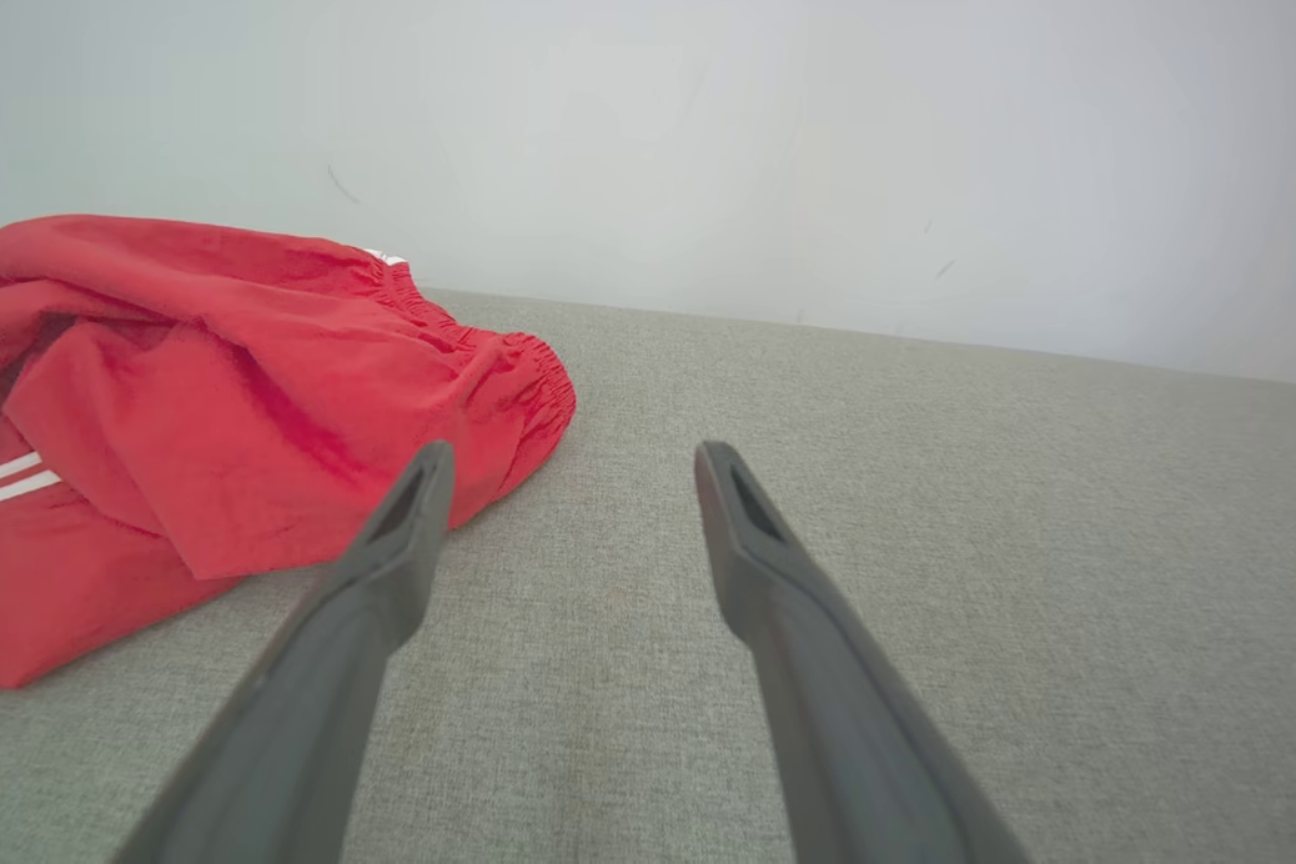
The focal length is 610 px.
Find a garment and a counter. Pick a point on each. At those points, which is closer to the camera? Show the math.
Garment: pixel (205, 402), depth ~ 18.7 cm
Counter: pixel (1018, 589), depth ~ 23.5 cm
Comparison: 18.7 < 23.5
Closer: garment
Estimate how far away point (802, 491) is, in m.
0.269
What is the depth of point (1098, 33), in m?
0.429
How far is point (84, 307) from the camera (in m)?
0.198
